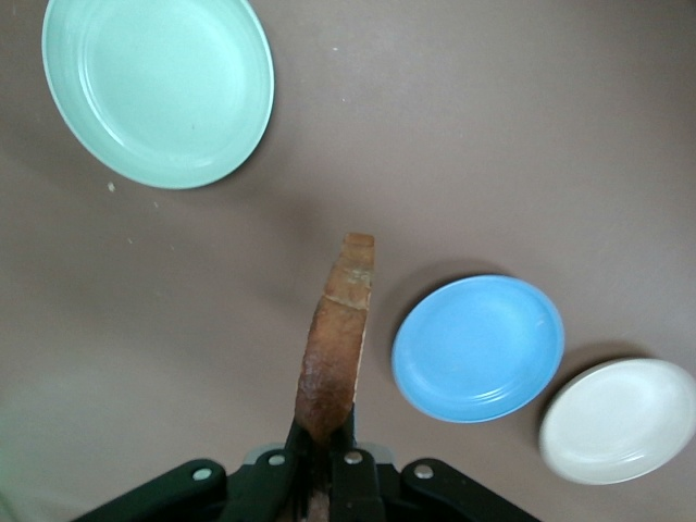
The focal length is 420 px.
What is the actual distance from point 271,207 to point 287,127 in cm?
8.2

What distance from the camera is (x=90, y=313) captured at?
47.9 centimetres

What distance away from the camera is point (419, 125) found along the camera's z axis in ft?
1.372

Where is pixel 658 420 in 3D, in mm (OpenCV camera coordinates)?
(409, 206, 556)

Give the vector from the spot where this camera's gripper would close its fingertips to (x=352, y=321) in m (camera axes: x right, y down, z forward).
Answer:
(0.011, -0.044, -0.027)

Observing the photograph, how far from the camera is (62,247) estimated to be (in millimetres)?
449

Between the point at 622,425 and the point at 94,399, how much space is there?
2.267 feet

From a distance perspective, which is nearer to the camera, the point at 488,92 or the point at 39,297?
the point at 488,92

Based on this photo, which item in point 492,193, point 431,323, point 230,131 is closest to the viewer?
point 230,131

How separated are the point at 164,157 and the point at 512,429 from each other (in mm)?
540

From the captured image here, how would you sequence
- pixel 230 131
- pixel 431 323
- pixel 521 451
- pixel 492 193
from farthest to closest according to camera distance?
pixel 521 451 → pixel 431 323 → pixel 492 193 → pixel 230 131

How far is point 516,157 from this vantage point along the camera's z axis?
0.433m

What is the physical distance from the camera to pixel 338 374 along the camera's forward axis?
130mm

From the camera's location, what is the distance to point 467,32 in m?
0.389

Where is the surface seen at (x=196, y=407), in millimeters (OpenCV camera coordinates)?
(-198, 180, 534)

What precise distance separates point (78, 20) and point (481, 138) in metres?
0.382

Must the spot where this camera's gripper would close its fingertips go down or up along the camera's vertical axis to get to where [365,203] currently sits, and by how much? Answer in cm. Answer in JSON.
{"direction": "up", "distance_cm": 12.8}

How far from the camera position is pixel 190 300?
47.9cm

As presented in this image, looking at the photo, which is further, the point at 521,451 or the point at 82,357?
the point at 521,451

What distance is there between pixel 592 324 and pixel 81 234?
0.593 metres

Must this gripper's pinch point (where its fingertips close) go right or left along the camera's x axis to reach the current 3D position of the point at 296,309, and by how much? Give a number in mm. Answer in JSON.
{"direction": "left", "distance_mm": 54}

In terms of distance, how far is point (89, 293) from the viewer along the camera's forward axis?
18.49 inches

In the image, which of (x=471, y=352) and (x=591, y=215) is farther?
(x=471, y=352)

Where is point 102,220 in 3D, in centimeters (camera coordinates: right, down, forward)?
(-26.2, -4.8, 44.0)

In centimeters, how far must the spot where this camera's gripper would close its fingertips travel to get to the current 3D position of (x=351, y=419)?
2.4

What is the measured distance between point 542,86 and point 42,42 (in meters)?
0.453

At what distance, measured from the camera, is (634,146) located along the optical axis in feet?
1.418
